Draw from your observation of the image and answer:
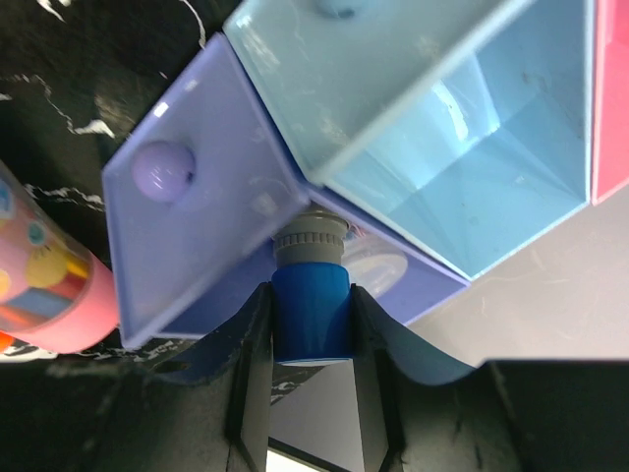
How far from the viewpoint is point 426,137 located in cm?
21.5

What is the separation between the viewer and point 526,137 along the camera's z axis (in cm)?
20.2

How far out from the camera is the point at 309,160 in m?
0.09

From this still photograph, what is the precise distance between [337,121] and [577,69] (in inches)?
3.04

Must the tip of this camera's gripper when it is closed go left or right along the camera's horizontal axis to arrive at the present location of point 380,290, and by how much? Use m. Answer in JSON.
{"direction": "right", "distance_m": 0.036}

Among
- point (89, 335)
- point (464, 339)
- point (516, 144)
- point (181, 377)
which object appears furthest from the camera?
point (464, 339)

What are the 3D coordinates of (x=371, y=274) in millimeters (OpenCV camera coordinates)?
(27, 18, 198)

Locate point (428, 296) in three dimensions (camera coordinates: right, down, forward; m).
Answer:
(0.066, 0.033, 0.228)

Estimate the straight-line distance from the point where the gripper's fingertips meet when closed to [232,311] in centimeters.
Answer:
3.7

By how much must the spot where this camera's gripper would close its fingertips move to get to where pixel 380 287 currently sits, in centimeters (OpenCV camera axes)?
(3.6, 0.7, 6.2)

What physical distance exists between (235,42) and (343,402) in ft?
1.47

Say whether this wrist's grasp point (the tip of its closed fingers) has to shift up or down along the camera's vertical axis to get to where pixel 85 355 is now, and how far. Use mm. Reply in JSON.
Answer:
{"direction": "down", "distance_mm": 53}

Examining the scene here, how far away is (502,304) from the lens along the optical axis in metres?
0.40

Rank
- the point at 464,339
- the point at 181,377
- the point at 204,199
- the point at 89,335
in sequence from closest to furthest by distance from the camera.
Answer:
the point at 181,377, the point at 204,199, the point at 89,335, the point at 464,339

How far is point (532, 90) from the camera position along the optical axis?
152 millimetres

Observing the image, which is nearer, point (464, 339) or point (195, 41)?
point (195, 41)

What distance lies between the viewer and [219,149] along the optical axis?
113 mm

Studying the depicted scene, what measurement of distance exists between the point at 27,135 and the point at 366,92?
11.8cm

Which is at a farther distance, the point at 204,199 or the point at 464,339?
the point at 464,339

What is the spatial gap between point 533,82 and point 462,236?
0.10 meters

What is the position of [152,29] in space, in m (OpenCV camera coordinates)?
(-0.053, -0.067, 0.121)

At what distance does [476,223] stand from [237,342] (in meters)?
0.18

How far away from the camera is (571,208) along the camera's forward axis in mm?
198

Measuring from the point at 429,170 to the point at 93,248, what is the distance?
0.633 feet

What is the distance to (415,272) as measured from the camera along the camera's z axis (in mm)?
236

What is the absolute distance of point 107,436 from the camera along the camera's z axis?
3.2cm

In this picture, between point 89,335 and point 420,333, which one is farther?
point 420,333
